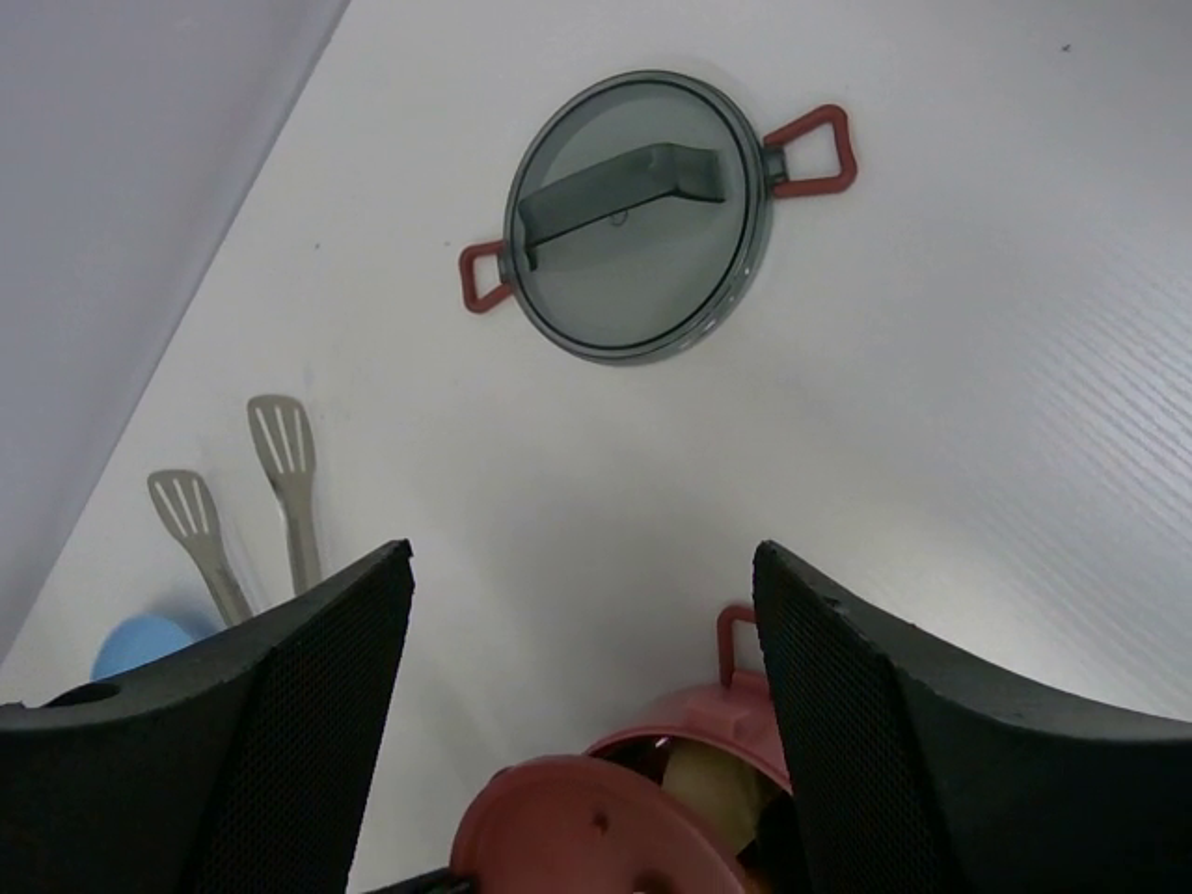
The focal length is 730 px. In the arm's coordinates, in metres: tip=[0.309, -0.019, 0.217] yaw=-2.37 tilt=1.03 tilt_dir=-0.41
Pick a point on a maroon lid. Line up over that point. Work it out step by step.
Maroon lid: pixel (555, 824)
Spot straight below the gripper: (823, 518)
Error right in the image ≈ -0.085 m
Error up in the image ≈ -0.121 m
Image right, in the arm's axes = (cos(yaw), sin(yaw)) = (cos(-2.37), sin(-2.37)) = (-0.717, -0.697)
Image up, in the arm's axes = (-sin(yaw), cos(yaw)) = (0.697, -0.717)
Move = error right · image right + error up · image up = -0.085 · (-0.717, -0.697) + (-0.121) · (0.697, -0.717) = (-0.023, 0.146) m
New position = tip + move = (0.309, -0.019) + (-0.023, 0.146) = (0.286, 0.127) m
Length of the move = √((-0.023)² + 0.146²) = 0.148 m
Lined up before the move (within 0.02 m)? 0.148 ≥ 0.02, so no
